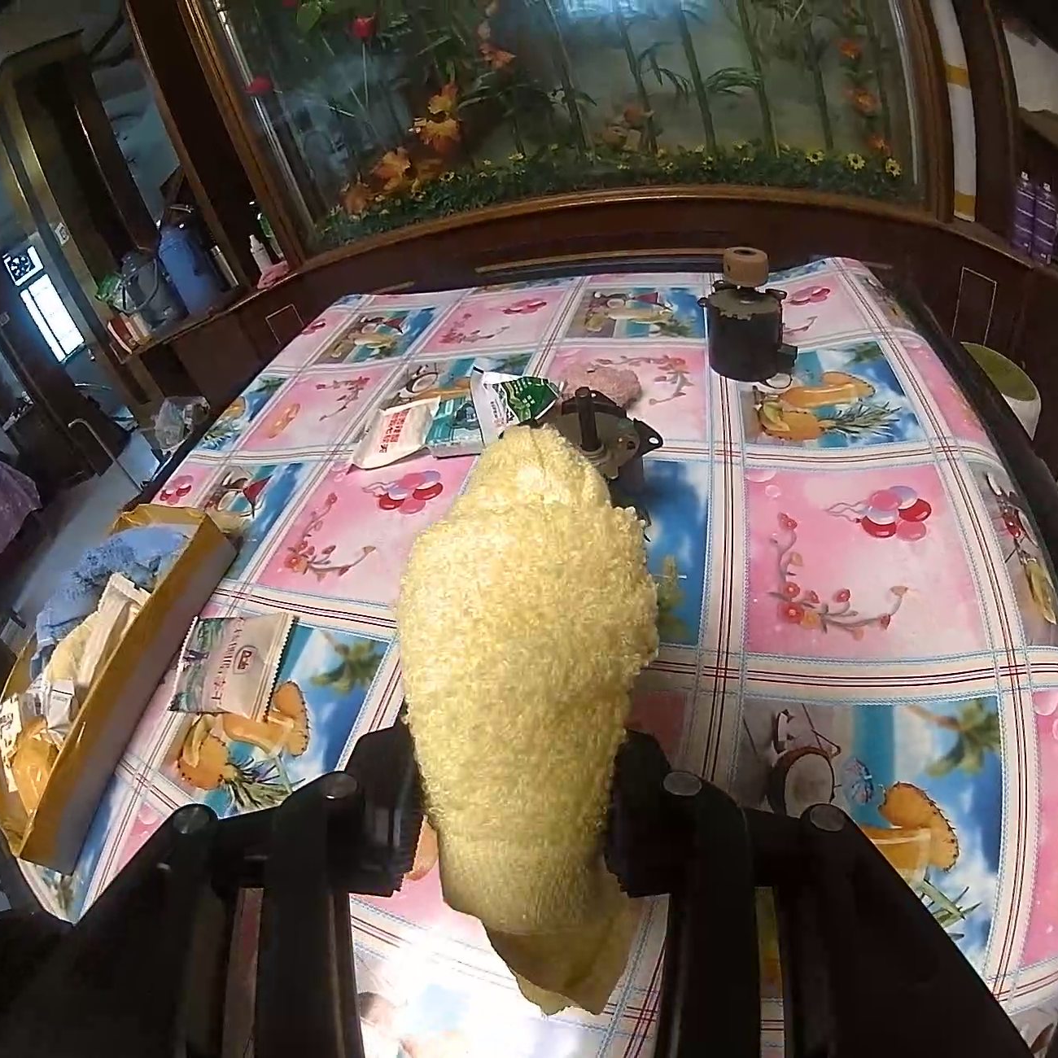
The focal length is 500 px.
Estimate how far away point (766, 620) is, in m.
0.208
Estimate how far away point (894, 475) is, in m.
0.224
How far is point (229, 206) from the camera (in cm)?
114.0
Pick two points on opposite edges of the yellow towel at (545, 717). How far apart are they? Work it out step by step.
Real size ~ 4.3 cm
Edge pixels: (405, 720), (628, 716)
Size in pixels = sqrt((628 - 405)**2 + (720 - 716)**2) = 223 px
